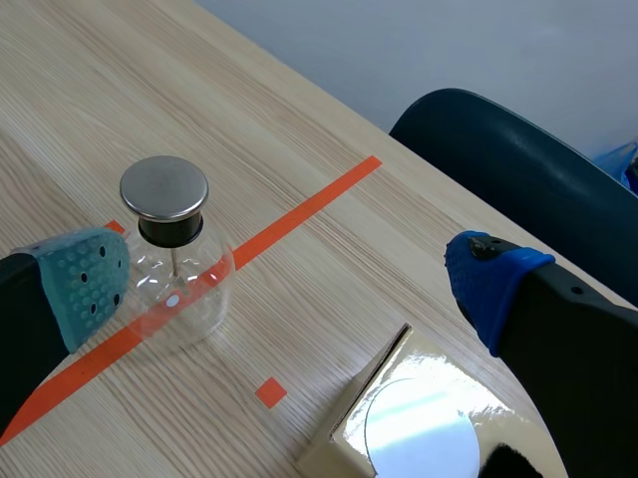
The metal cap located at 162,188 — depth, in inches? It's 9 in away.
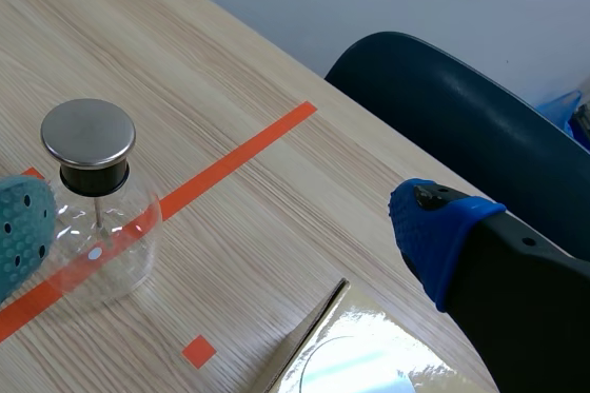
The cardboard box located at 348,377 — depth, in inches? It's 9 in away.
